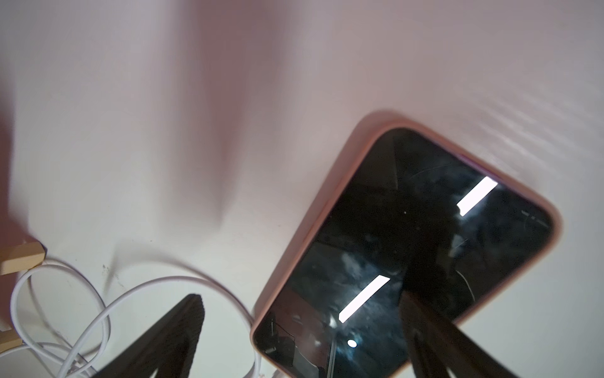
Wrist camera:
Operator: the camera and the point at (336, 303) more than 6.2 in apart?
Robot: No.
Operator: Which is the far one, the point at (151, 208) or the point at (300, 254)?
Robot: The point at (151, 208).
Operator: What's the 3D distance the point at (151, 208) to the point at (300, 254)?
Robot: 4.2 in.
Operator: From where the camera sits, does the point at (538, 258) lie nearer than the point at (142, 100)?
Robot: Yes.
